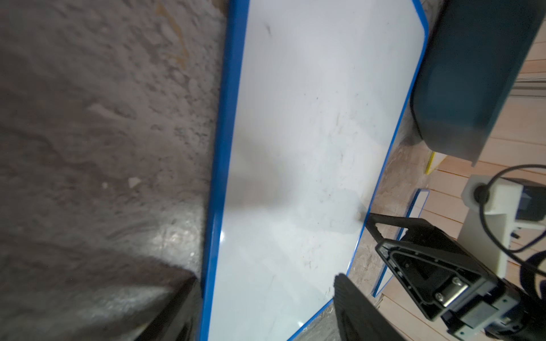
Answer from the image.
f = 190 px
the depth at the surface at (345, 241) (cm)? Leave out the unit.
21.4
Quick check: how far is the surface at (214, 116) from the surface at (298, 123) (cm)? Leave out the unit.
4.6
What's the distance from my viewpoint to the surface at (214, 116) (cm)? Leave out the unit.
7.5
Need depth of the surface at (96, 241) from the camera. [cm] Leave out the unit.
6.2
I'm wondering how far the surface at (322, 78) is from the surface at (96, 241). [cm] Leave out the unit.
11.6
